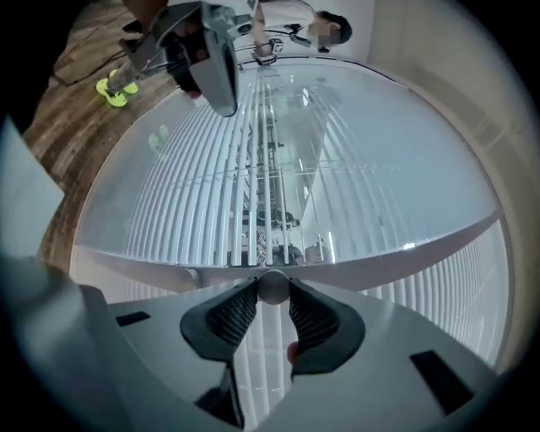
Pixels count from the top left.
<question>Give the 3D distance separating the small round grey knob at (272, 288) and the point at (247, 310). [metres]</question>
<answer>0.032 metres.</answer>
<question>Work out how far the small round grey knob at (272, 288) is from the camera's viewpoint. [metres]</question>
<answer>0.112 metres.</answer>
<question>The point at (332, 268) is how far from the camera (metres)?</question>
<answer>0.118 metres.</answer>
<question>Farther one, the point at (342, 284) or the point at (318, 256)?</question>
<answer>The point at (318, 256).</answer>
